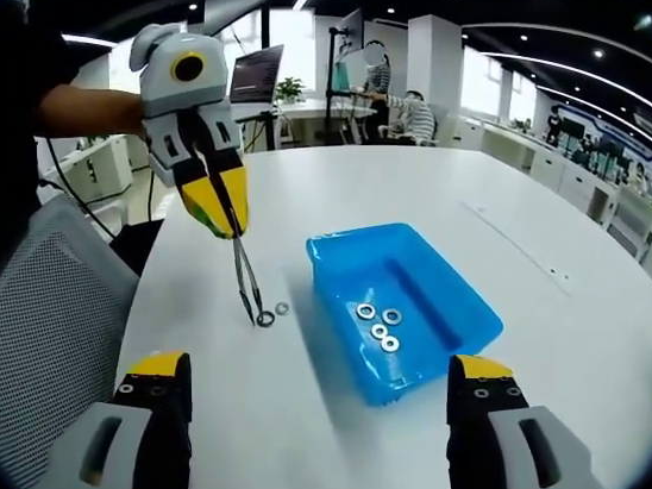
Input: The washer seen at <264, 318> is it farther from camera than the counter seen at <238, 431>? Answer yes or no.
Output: yes
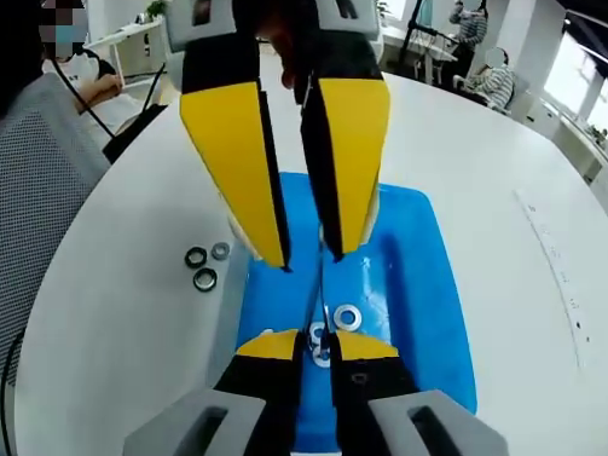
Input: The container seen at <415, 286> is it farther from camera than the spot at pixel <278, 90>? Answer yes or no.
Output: no
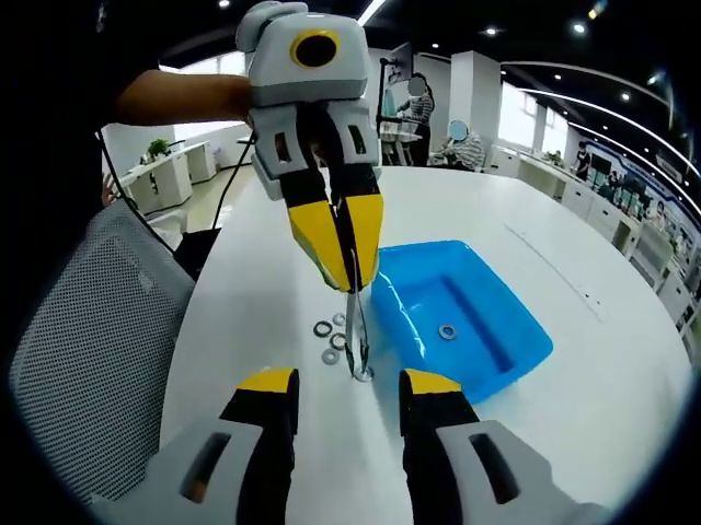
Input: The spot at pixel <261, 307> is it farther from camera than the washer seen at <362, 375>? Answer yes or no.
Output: yes
